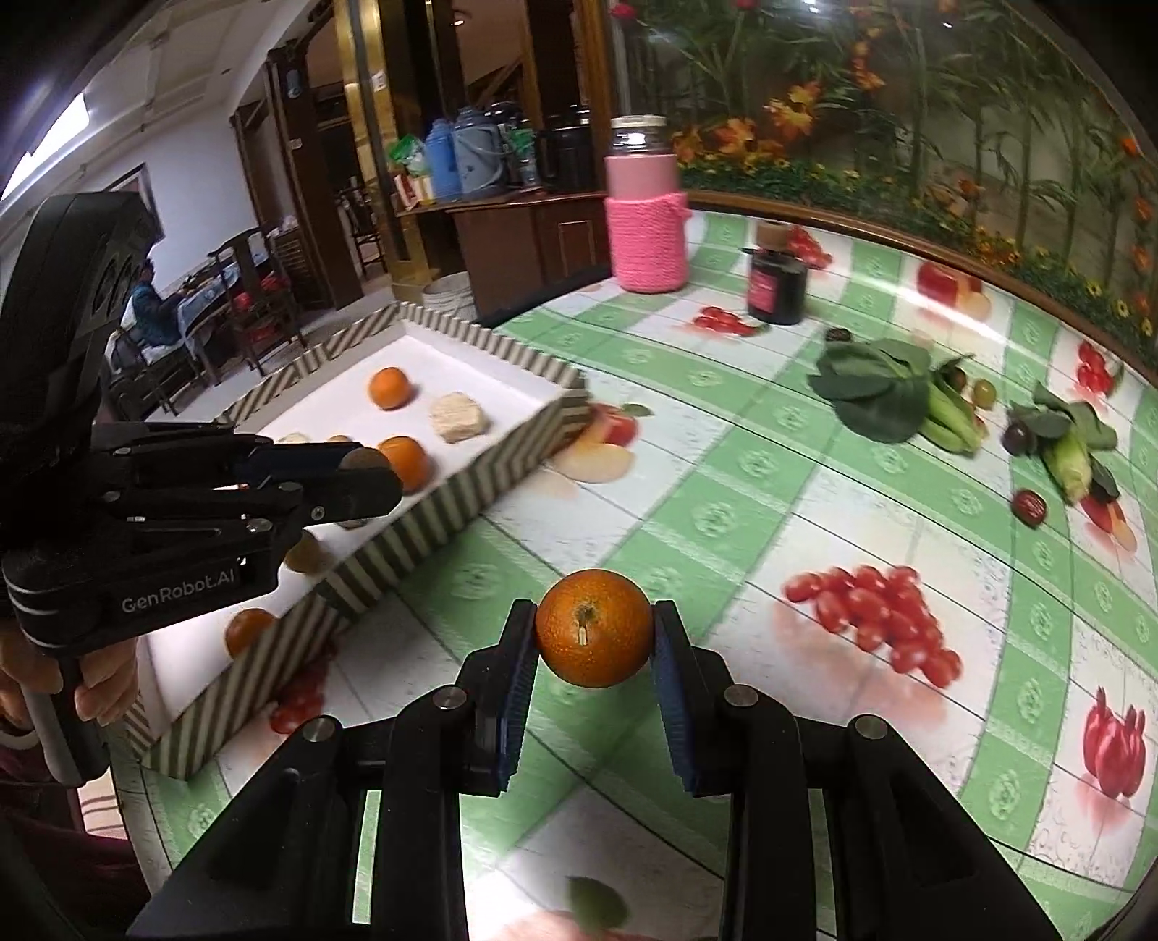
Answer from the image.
Question: Taking depth into account, what's the distance between the orange located at (594, 627) and the tray located at (406, 536)?
[a] 71 mm [b] 41 mm [c] 125 mm
Answer: [c] 125 mm

Question: How wide must the gripper open to fit around the orange?
[a] 13 mm [b] 28 mm
Answer: [b] 28 mm

Question: Depth reading at the orange?
[a] 100 mm [b] 173 mm [c] 33 mm [d] 57 mm
Answer: [a] 100 mm

Question: How far away does the green checked tablecloth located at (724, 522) sit from the point where this was shot?
[a] 120 mm [b] 209 mm
Answer: [b] 209 mm

Question: From where this photo was taken, how far away is the tray?
[a] 190 mm [b] 341 mm
Answer: [a] 190 mm

